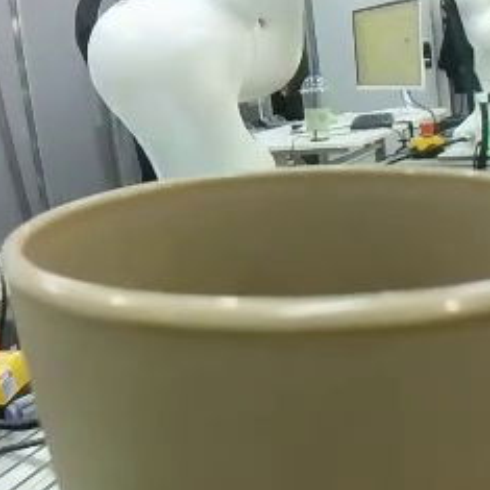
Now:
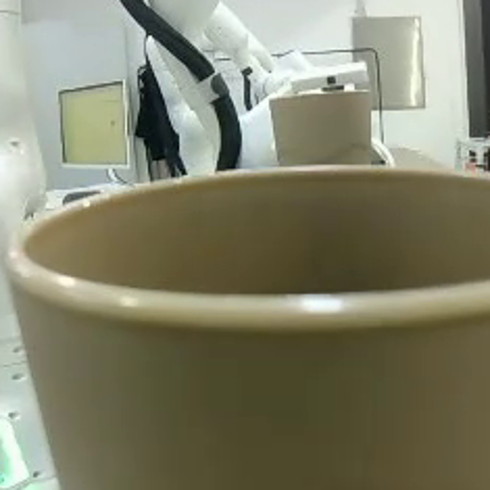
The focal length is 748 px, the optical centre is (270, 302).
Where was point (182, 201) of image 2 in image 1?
moved
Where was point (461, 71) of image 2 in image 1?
out of view
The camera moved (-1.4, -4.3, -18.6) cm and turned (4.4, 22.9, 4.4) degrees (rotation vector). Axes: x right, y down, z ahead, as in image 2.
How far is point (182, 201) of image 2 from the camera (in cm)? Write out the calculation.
Match in image 1: it moved, so can't triangulate
Depth by eye ≈ 11.7 cm
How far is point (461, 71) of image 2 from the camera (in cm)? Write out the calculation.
Match in image 1: out of view, so can't triangulate
Depth by eye ≈ 585.0 cm
